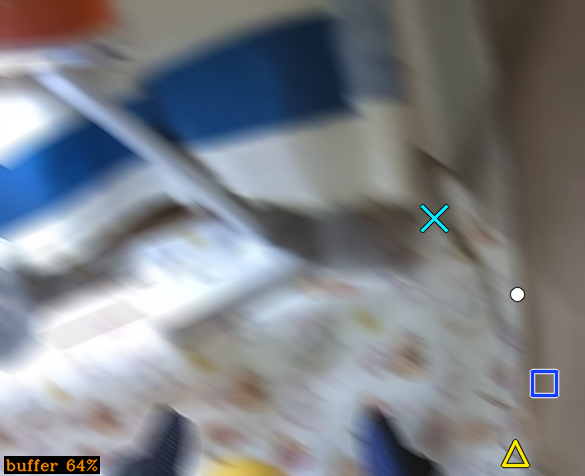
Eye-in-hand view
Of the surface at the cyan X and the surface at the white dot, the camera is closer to the surface at the white dot.
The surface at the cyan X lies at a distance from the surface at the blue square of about 17.4 centimeters.
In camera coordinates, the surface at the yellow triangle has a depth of 27.6 centimeters.
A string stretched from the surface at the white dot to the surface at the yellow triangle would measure 14.7 centimeters.
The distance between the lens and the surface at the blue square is 25.8 centimeters.
